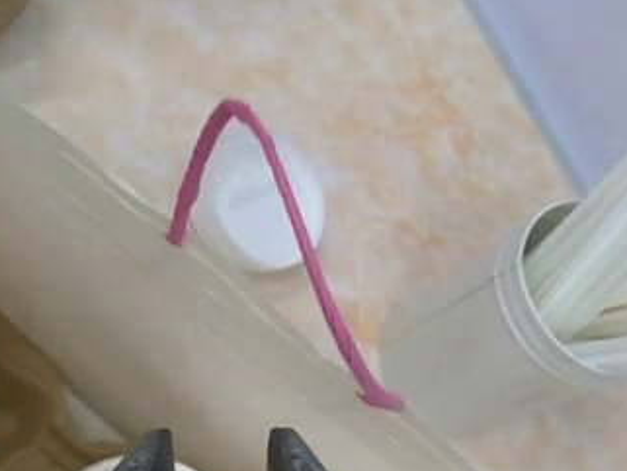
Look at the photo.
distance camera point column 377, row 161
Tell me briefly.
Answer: In camera coordinates, point column 377, row 161 has a depth of 64.7 cm.
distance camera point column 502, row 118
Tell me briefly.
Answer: In camera coordinates, point column 502, row 118 has a depth of 72.4 cm.
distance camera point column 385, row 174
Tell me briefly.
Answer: In camera coordinates, point column 385, row 174 has a depth of 64.6 cm.
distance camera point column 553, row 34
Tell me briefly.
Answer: In camera coordinates, point column 553, row 34 has a depth of 74.0 cm.
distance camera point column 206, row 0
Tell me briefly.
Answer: In camera coordinates, point column 206, row 0 has a depth of 63.9 cm.
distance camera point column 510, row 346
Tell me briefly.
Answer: In camera coordinates, point column 510, row 346 has a depth of 47.1 cm.
